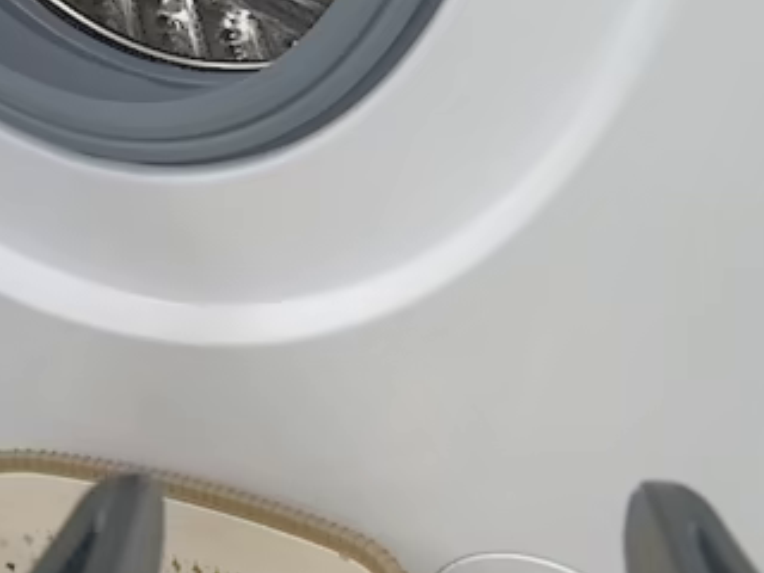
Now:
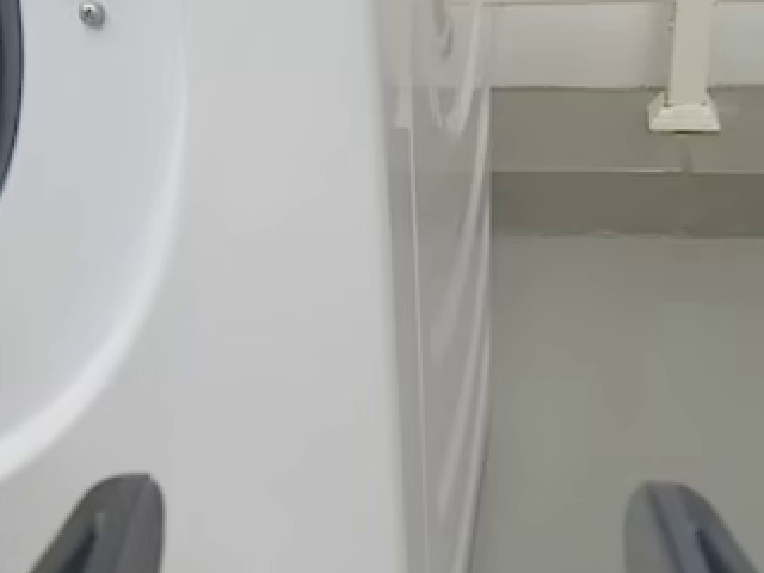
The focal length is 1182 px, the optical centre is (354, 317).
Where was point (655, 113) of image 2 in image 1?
out of view
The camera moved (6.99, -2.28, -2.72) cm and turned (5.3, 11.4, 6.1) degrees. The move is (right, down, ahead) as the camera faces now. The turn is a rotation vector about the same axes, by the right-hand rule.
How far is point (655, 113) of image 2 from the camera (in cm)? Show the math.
In image 1: out of view, so can't triangulate
Depth: about 115.6 cm
